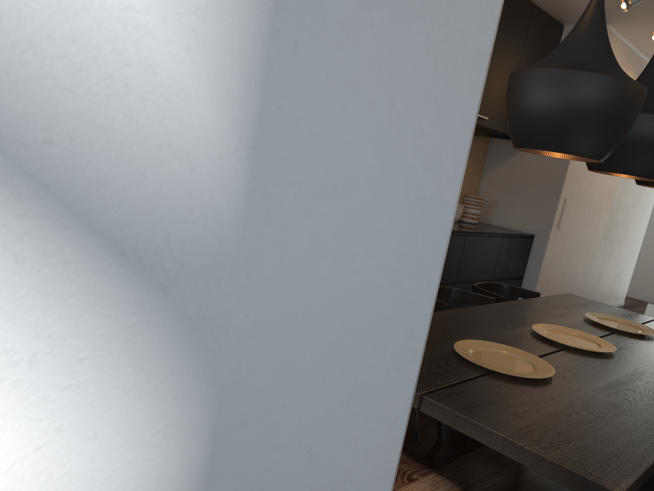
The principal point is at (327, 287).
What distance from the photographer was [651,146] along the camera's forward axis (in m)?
2.15

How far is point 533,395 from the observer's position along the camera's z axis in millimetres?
1753

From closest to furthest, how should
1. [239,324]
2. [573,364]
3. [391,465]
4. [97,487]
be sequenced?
[97,487] → [239,324] → [391,465] → [573,364]

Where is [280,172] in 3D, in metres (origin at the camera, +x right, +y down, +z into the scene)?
(-0.02, -0.04, 0.20)

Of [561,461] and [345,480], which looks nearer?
[345,480]

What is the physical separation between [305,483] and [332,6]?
0.65 ft

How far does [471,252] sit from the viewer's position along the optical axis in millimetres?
4658

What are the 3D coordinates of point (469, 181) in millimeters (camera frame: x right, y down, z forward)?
(1422, -1068, 5653)

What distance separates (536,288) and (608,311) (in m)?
2.13

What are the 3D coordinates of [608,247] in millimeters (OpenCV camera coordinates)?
(3308, -473, 6641)

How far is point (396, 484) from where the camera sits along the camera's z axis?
2.38 metres

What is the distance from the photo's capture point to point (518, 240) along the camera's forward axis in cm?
522

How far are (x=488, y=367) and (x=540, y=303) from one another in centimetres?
149

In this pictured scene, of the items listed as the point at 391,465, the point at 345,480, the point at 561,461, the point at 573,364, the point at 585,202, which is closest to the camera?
the point at 345,480

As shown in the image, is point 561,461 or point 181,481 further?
point 561,461

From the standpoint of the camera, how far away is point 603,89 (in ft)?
5.28

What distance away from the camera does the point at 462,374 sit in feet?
6.00

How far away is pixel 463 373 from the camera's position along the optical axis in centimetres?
184

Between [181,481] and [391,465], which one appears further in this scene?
[391,465]

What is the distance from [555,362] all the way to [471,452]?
0.85 metres

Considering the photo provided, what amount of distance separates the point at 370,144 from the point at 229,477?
0.14m

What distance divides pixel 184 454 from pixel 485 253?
15.9ft

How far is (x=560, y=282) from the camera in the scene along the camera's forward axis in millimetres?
5877
